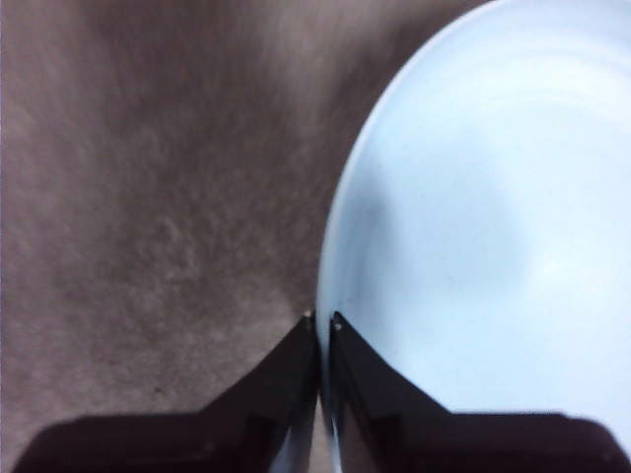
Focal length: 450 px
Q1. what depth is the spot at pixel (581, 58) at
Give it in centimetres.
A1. That's 17.2 cm.

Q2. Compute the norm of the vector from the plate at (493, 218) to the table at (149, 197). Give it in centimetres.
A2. It comes to 13.1 cm.

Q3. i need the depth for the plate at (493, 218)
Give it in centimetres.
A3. The plate at (493, 218) sits about 17.2 cm away.

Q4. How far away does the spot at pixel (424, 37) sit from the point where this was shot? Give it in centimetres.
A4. About 18.3 cm from the camera.

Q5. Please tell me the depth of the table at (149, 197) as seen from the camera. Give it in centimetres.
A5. 17.0 cm or so.

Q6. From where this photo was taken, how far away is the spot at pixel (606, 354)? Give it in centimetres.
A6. The camera is 17.8 cm from the spot at pixel (606, 354).

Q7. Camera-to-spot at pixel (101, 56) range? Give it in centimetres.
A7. 17.1 cm from the camera.

